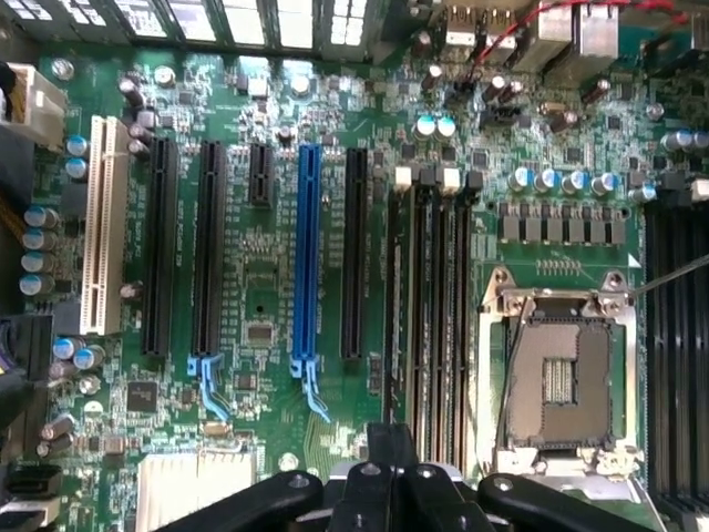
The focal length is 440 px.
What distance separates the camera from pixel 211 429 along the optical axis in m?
0.183

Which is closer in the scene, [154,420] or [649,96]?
[154,420]

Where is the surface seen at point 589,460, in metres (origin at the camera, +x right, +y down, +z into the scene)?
(0.107, 0.086, 0.195)

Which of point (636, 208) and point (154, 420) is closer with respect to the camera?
point (154, 420)

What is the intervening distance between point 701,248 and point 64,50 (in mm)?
302

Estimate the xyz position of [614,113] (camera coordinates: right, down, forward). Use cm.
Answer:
(12.6, -7.6, 20.9)

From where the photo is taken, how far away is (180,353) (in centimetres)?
18.4

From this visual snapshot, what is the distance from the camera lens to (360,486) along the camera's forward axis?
3.65 inches

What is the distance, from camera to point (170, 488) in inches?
6.84

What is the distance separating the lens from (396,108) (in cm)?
19.8

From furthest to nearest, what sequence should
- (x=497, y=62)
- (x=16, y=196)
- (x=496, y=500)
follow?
(x=497, y=62) > (x=16, y=196) > (x=496, y=500)

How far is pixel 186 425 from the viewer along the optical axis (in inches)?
7.19

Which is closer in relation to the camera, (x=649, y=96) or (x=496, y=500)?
(x=496, y=500)

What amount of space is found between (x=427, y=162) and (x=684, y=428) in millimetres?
172

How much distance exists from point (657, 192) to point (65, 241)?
0.269 m

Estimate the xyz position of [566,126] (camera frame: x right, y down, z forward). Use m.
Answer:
(0.098, -0.066, 0.198)

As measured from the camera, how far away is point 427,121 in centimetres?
19.1

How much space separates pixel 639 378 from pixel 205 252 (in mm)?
205

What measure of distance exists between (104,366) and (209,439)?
0.176 feet

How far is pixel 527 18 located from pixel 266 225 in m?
0.143

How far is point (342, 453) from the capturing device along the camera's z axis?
18.9 cm

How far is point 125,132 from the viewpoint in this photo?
0.178 meters

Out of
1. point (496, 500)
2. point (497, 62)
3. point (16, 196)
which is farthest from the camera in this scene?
point (497, 62)
